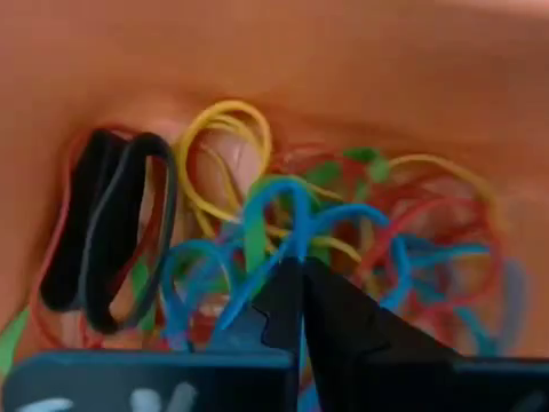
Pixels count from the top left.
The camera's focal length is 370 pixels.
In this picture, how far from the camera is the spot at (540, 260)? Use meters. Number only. 0.118
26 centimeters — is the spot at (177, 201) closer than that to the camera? yes
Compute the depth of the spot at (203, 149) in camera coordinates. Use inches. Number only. 4.9
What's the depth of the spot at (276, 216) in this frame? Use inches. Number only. 4.8
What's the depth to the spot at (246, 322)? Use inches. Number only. 2.6
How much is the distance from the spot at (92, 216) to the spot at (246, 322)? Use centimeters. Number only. 7.0
